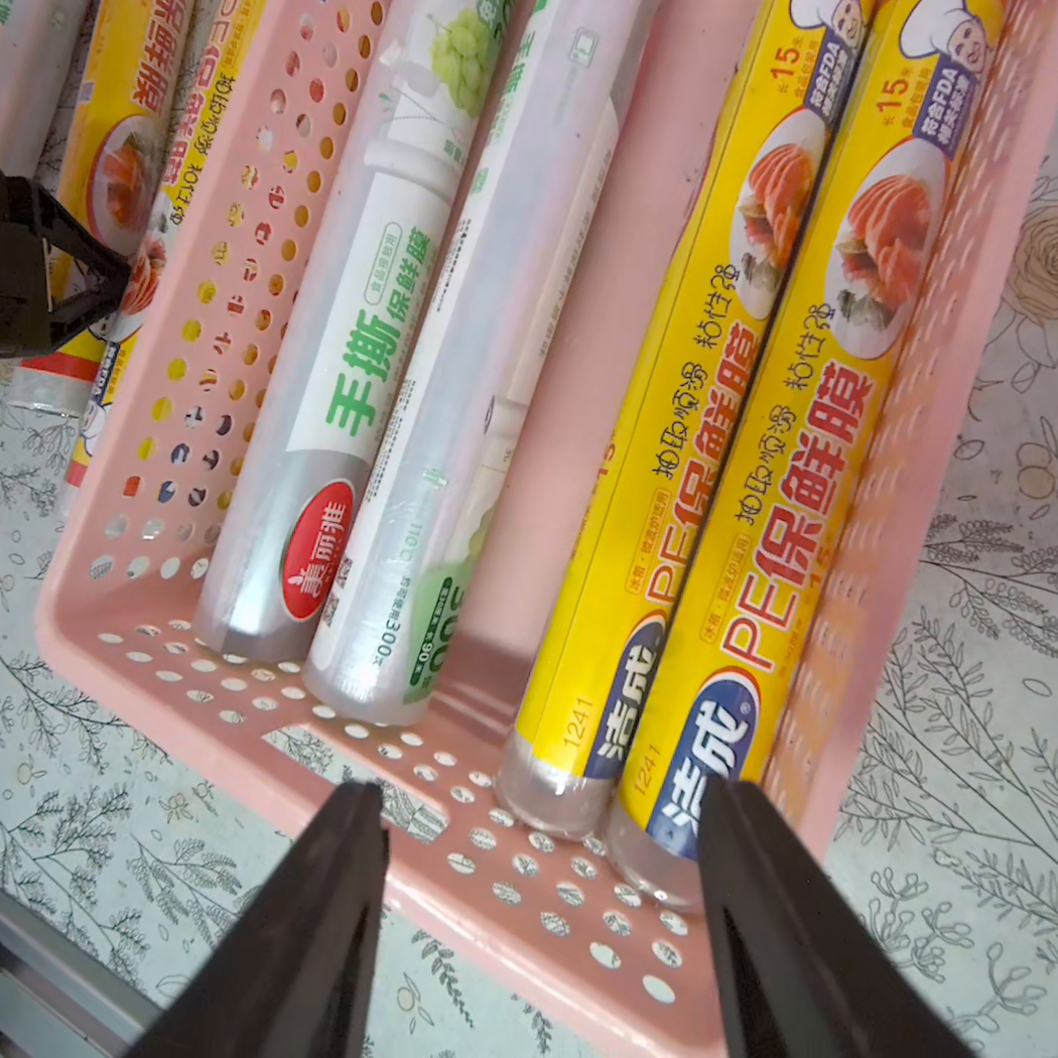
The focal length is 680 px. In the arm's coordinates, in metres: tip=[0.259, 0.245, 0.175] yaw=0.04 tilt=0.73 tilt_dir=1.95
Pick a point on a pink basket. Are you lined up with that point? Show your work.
Pink basket: at (523, 900)
Spot straight below the gripper: (655, 706)
Error right in the picture ≈ -0.035 m
Error up in the picture ≈ -0.047 m
Picture right, in the arm's axes = (cos(yaw), sin(yaw)) = (cos(0.04), sin(0.04)) = (0.999, 0.040)
Picture up, in the arm's axes = (-sin(yaw), cos(yaw)) = (-0.040, 0.999)
Move = error right × picture right + error up × picture up = -0.035 × (0.999, 0.040) + (-0.047) × (-0.040, 0.999) = (-0.033, -0.048) m
Goal = tip + move = (0.259, 0.245) + (-0.033, -0.048) = (0.226, 0.197) m
Distance to move = √((-0.033)² + (-0.048)²) = 0.058 m
Lined up (within 0.02 m)? 0.058 ≥ 0.02, so no
